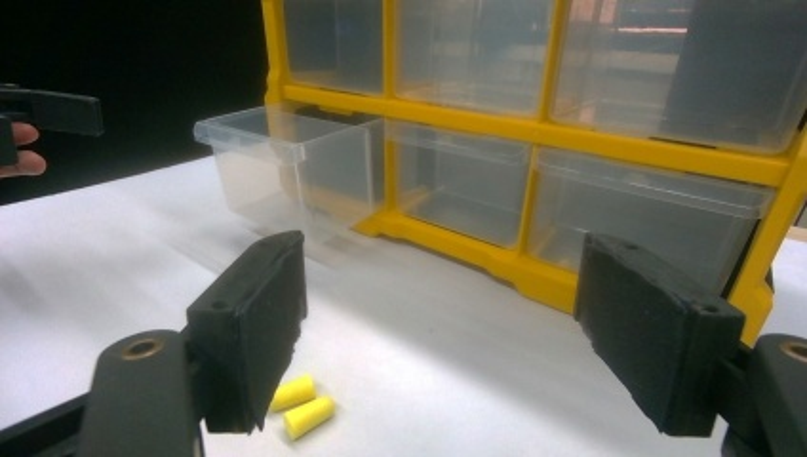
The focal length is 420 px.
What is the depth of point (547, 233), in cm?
28.3
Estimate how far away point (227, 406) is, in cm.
6.7
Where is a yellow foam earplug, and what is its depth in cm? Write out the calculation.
Location: (309, 414)
Opposite edges: (285, 429), (332, 400)
Apparent size = √((332 - 285)² + (429 - 400)²) = 55 px
Actual size ≈ 2.5 cm
Depth = focal length × actual size / apparent size = 420 × 2.5 / 55 = 19.1 cm
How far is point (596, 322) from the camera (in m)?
0.090
